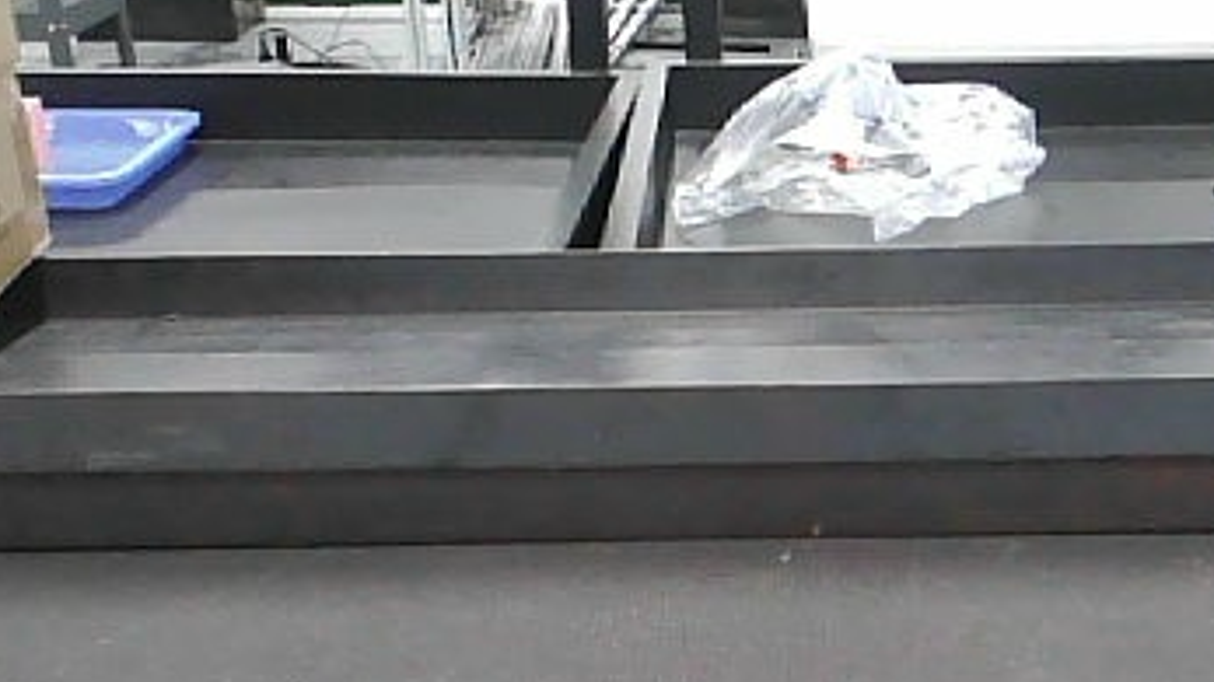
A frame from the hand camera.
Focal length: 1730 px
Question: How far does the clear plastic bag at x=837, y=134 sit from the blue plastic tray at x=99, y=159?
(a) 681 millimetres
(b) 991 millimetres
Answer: (a)

